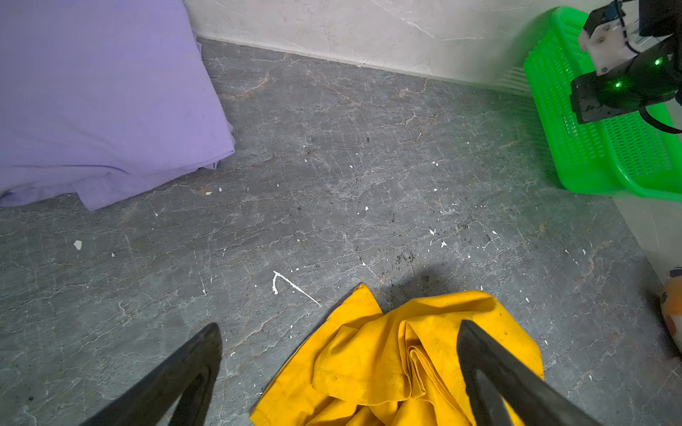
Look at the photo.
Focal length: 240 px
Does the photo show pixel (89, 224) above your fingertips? yes
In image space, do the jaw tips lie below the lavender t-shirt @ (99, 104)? yes
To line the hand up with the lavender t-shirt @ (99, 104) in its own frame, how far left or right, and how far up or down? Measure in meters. left by 0.268 m / up by 0.061 m
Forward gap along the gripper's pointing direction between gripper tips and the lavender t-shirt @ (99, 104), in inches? 8.7 in
